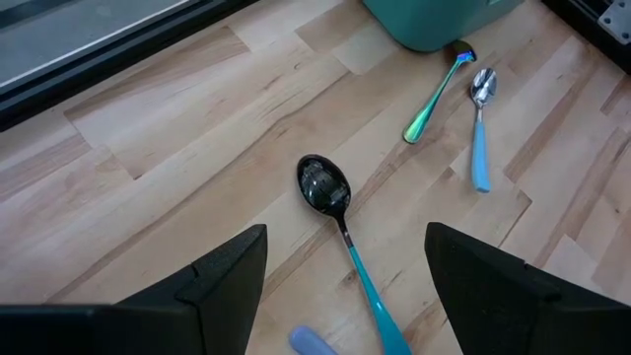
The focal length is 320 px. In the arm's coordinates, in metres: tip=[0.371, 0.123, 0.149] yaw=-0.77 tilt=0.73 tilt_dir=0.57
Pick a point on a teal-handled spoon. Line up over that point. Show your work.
Teal-handled spoon: pixel (336, 213)
Going straight down, the gripper lands at: (292, 273)
Offset right in the image ~ 0.034 m
Offset up in the image ~ 0.048 m
Image right, in the arm's axes = (cos(yaw), sin(yaw)) = (cos(-0.77), sin(-0.77)) = (0.718, -0.696)
Image up, in the arm's axes = (-sin(yaw), cos(yaw)) = (0.696, 0.718)
Move = offset right * image right + offset up * image up = 0.034 * (0.718, -0.696) + 0.048 * (0.696, 0.718) = (0.058, 0.011) m
Goal = tip + move = (0.371, 0.123) + (0.058, 0.011) = (0.429, 0.134) m
Distance to move = sqrt(0.058**2 + 0.011**2) = 0.059 m
Already lined up (within 0.02 m)? 0.059 >= 0.02, so no
